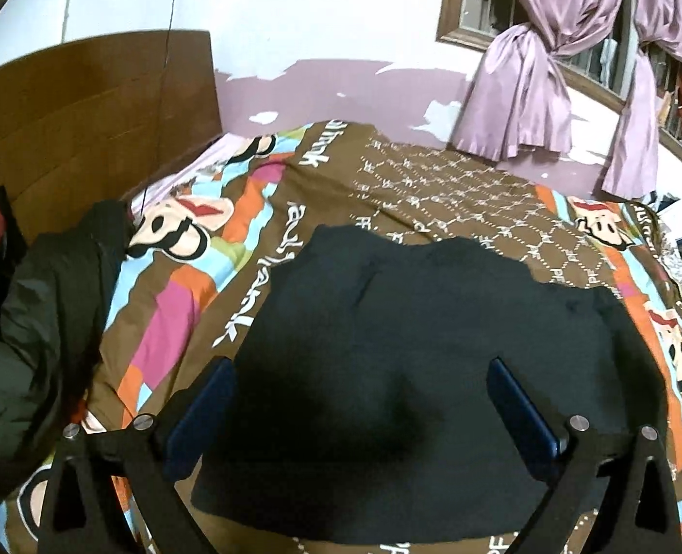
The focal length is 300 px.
1. Is it point (146, 292) or point (305, 146) that's closer to the camera?
point (146, 292)
2. How far does the camera sit from point (288, 52) in cm? Digits only.
88.2
3. Work out how far point (256, 440) is from the dark garment at (406, 359). [cm] Digits only.
11.8
4. Tell me the distance between the camera and the dark garment at (406, 359). [cm] Digits only.
20.3
5. whats closer to the camera point (576, 273) or point (595, 144)
point (576, 273)
